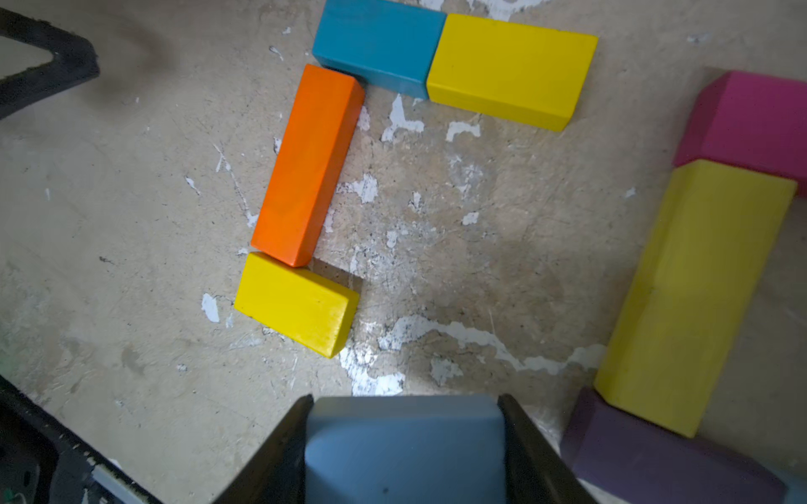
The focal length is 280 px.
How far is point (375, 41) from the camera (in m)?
0.129
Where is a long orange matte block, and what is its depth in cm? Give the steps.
Location: (329, 100)
Opposite edges: (278, 157), (338, 176)
Apparent size = √((338 − 278)² + (176 − 157)²) = 63 px
True size ≈ 3.1 cm
Depth = focal length × true size ÷ apparent size = 280 × 3.1 ÷ 63 = 13.8 cm
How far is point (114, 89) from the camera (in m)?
0.190
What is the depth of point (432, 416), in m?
0.086
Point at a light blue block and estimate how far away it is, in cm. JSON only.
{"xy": [376, 40], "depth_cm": 12.9}
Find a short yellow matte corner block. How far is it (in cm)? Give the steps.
Location: (295, 301)
Opposite edges: (281, 332), (310, 271)
Apparent size = √((310 − 281)² + (332 − 271)²) = 68 px
True size ≈ 3.2 cm
Depth = focal length × true size ÷ apparent size = 280 × 3.2 ÷ 68 = 13.2 cm
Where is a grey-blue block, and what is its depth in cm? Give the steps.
Location: (413, 448)
Opposite edges: (305, 449), (504, 449)
Apparent size = 504 − 305 = 199 px
True size ≈ 5.9 cm
Depth = focal length × true size ÷ apparent size = 280 × 5.9 ÷ 199 = 8.3 cm
